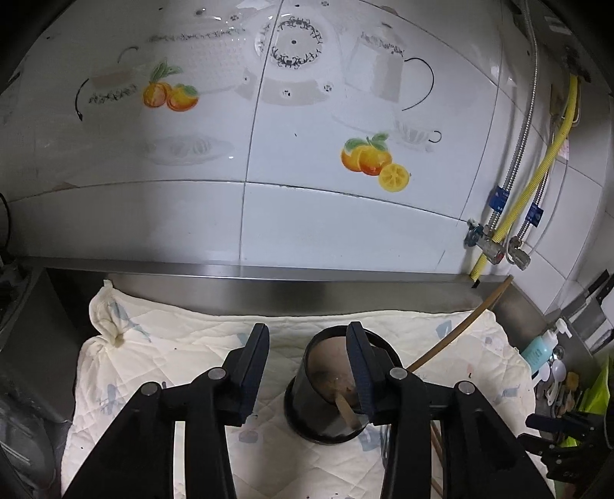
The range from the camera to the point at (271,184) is 246 mm.
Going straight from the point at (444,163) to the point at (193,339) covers 432 mm.
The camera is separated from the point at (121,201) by 208 mm.
